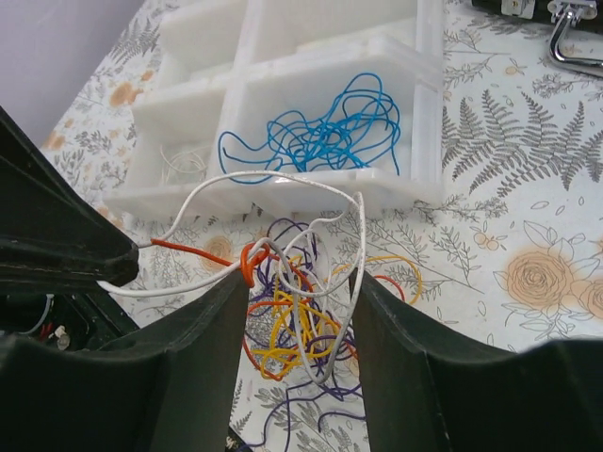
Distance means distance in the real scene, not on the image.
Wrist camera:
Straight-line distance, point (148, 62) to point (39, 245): 0.588 m.
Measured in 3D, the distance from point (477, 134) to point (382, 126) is 0.084 m.
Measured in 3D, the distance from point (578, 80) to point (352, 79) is 0.183 m.
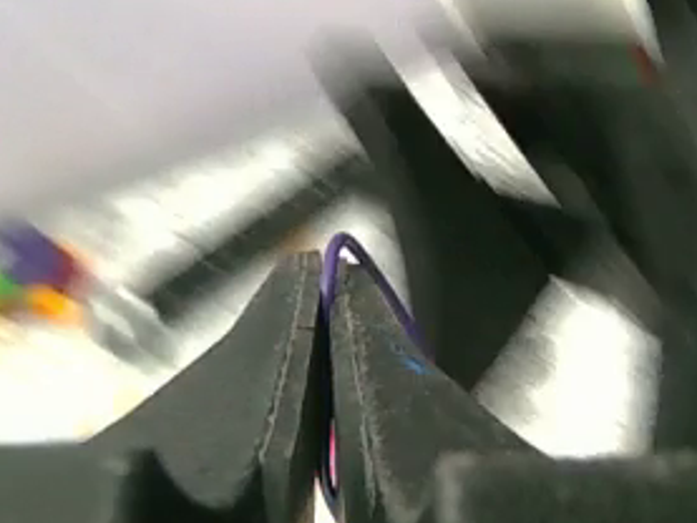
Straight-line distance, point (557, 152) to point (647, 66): 0.052 m.
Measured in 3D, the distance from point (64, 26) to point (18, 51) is 0.046 m.
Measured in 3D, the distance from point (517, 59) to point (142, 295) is 0.523 m.
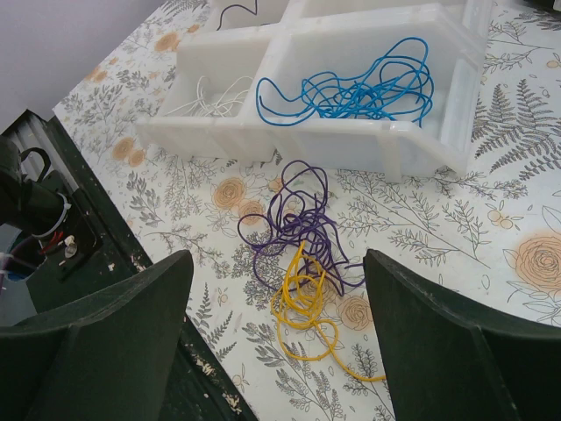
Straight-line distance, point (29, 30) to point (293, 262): 0.654 m.
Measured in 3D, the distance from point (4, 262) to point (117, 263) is 0.207 m.
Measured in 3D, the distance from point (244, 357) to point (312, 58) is 0.293 m.
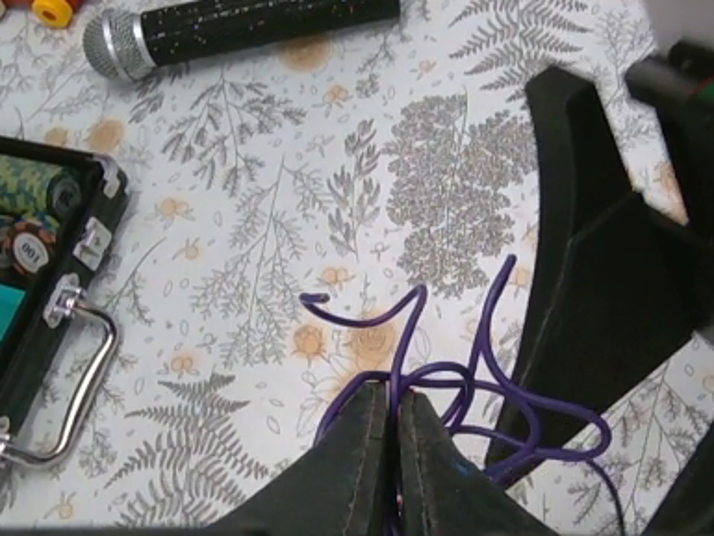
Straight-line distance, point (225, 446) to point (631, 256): 0.296 m.
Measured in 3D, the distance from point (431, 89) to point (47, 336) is 0.301 m.
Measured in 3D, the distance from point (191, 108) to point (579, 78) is 0.417 m.
